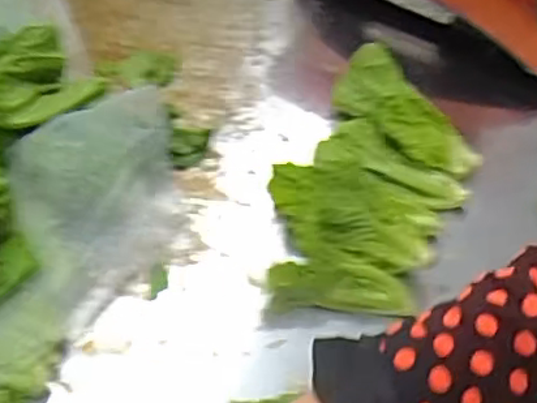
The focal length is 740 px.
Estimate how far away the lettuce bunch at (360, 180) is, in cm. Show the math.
Edges: (393, 58), (274, 308)
Real size ~ 22.8 cm
Apparent size = sqrt((393 - 274)**2 + (308 - 58)**2) = 277 px
Distance = focal length * real size / apparent size = 740 * 22.8 / 277 = 60.9 cm
